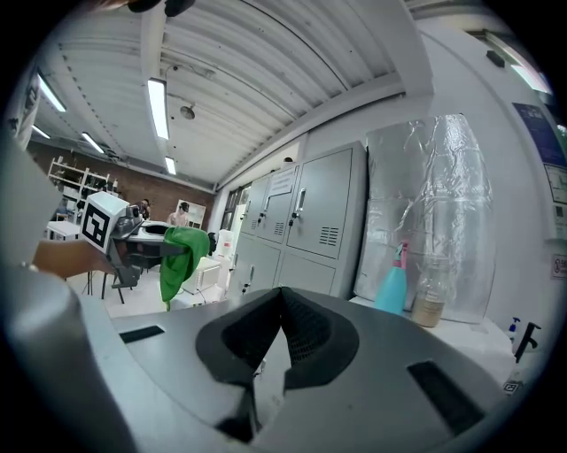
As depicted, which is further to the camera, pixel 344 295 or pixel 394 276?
pixel 344 295

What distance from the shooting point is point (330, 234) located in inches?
18.02

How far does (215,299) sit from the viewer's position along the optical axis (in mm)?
1142

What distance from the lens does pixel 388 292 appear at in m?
0.291

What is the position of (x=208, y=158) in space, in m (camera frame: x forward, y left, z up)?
(2.887, 1.852, 1.634)

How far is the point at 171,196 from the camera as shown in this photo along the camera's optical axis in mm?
3860

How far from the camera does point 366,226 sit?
1.413 ft

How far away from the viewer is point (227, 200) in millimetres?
4191

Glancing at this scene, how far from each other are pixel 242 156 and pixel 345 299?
2.978 meters

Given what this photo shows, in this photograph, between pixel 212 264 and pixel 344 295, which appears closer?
pixel 344 295

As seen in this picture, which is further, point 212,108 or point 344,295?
point 212,108

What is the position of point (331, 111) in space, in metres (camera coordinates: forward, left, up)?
(1.049, -0.479, 1.112)

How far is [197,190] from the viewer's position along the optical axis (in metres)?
4.328

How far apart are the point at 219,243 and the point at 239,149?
6.088ft

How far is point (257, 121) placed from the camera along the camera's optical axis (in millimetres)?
1598

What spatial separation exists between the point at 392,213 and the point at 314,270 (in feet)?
1.087

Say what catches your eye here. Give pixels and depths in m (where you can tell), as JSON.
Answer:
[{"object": "green cloth", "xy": [180, 261], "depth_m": 0.191}, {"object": "teal spray bottle", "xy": [392, 289], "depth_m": 0.286}, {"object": "jar", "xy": [431, 304]}]

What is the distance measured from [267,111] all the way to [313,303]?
1991 millimetres
